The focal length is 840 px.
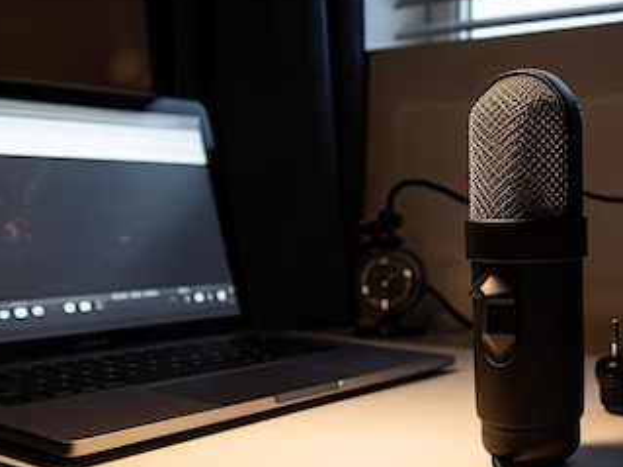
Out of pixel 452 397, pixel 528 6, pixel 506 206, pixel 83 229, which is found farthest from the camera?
pixel 528 6

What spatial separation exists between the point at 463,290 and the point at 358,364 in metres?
0.33

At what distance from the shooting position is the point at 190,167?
1013 millimetres

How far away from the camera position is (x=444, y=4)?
3.93 feet

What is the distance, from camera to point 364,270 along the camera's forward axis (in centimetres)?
106

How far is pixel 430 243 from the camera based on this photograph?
3.61 feet

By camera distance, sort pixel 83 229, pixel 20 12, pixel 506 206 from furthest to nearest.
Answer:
pixel 20 12 > pixel 83 229 > pixel 506 206

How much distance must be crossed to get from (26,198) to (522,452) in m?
0.59

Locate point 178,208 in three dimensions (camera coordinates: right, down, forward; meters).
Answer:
(-0.15, -0.03, 0.99)

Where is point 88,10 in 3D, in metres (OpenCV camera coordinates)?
(-0.35, -0.36, 1.38)

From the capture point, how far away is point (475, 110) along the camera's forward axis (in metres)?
0.49

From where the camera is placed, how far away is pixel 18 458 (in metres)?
0.56

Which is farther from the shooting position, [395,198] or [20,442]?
[395,198]

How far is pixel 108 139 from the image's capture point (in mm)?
950

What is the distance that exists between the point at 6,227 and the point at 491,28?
0.65 meters

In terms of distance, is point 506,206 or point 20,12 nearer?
point 506,206

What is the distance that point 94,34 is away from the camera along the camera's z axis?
1.38 meters

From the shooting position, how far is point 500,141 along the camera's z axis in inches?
18.5

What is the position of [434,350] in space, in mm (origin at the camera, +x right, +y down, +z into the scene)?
(136, 129, 914)

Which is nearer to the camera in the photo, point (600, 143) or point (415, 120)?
point (600, 143)

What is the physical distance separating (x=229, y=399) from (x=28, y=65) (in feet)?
2.86

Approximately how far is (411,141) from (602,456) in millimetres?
651

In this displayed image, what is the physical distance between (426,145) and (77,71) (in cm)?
60
